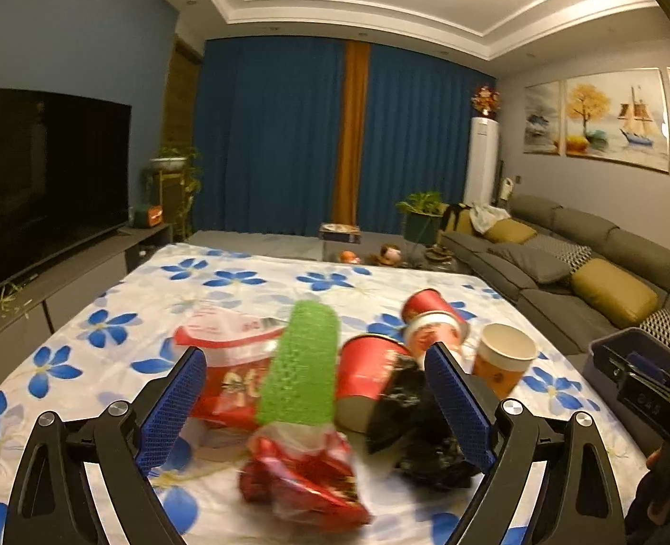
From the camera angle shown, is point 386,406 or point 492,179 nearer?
point 386,406

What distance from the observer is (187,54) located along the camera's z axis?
84.81 inches

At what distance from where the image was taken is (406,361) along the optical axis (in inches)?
8.87

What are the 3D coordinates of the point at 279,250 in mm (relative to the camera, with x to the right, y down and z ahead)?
(-528, -212, 2758)

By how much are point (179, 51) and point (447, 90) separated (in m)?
3.045

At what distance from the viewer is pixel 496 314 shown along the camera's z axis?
0.485 metres

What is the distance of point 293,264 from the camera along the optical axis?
0.611 metres

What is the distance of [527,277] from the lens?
5.079ft

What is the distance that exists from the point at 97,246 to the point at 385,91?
3.138 metres

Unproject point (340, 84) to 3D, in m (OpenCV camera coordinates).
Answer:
(0.095, -2.088, 2.756)

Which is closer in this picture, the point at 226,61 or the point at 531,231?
the point at 531,231

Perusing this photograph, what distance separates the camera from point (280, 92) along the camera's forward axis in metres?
2.742

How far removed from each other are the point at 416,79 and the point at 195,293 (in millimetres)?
3467

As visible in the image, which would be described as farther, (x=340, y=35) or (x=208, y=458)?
(x=340, y=35)

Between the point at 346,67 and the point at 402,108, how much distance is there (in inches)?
31.47

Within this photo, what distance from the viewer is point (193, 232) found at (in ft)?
10.468

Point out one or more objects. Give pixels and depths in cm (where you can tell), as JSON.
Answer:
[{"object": "crumpled red wrapper", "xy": [305, 483], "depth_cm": 12.6}, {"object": "black crumpled bag", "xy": [420, 425], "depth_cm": 20.7}, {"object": "bin", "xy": [644, 348]}, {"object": "green foam net sleeve", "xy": [303, 368]}]

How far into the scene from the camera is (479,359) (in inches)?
10.22
